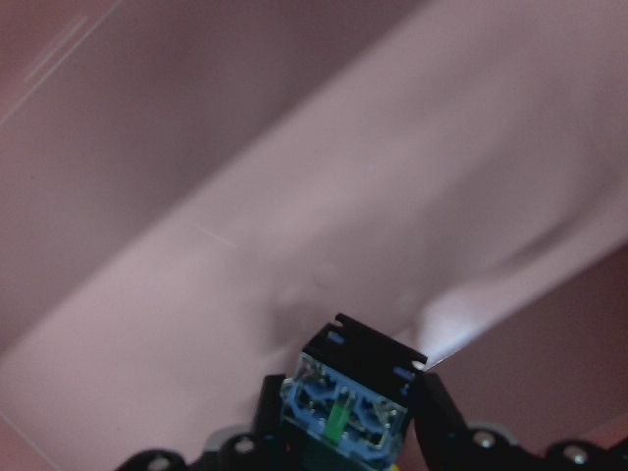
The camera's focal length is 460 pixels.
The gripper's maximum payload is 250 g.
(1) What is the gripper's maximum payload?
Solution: 250 g
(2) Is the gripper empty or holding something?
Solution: It is holding something between its fingers.
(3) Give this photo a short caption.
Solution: Gripper with a small part over a pinkish surface
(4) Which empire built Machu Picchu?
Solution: Machu Picchu was built by the Inca Empire.
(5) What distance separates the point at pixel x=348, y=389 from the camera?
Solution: 11.5 centimeters.
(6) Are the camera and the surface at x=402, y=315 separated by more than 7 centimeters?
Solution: Yes.
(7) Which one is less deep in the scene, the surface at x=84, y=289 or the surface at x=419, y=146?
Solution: The surface at x=419, y=146.
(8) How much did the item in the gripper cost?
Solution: Can't tell from the photo.
